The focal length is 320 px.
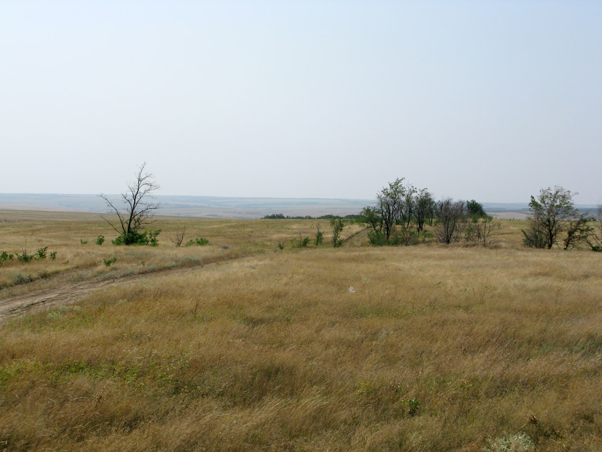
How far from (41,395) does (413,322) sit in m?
8.00

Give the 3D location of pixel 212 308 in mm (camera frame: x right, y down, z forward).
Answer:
(-2704, 2521, 9672)

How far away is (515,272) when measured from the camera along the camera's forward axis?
17297 mm

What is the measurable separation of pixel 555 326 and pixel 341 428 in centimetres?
741

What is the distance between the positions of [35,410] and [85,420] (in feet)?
2.18

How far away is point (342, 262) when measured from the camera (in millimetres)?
21234

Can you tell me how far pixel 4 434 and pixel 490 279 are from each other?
17.0 m

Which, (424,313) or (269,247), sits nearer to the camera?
(424,313)

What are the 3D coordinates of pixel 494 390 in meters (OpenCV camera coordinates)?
(3.33, 2.84, 5.46)

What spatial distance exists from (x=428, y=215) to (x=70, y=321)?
232 ft

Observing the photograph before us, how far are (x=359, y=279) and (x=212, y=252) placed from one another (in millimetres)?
16514

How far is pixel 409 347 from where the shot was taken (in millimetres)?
7023

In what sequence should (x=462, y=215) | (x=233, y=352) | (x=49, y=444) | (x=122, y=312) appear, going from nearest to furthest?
(x=49, y=444)
(x=233, y=352)
(x=122, y=312)
(x=462, y=215)

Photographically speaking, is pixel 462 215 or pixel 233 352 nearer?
pixel 233 352

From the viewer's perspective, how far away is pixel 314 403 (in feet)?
15.7

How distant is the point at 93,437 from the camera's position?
3824 mm

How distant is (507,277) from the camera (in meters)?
15.7

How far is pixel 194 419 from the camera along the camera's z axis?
4.25m

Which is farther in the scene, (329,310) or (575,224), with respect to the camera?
(575,224)

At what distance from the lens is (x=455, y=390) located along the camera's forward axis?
5285 millimetres

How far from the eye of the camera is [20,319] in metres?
8.46

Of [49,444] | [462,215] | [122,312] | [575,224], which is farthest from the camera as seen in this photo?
[462,215]

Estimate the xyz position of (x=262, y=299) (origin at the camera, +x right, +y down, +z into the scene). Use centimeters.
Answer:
(-132, 253, 1087)
